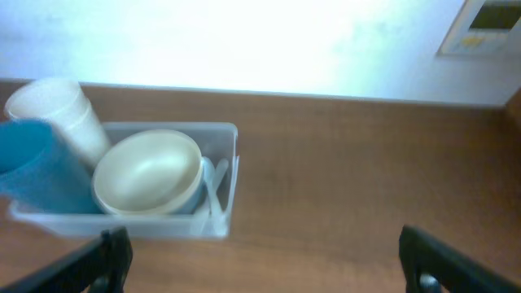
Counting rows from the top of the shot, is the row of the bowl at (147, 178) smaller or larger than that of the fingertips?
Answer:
Smaller
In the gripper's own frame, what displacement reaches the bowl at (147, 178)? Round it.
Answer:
8 inches to the left, 7 inches down, 14 inches forward
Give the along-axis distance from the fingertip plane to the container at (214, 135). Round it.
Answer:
15 inches
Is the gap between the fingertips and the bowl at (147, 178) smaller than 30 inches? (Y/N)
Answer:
Y
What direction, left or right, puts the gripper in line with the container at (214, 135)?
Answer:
Left
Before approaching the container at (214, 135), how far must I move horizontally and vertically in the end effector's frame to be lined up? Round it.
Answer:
3 inches to the left, 5 inches down
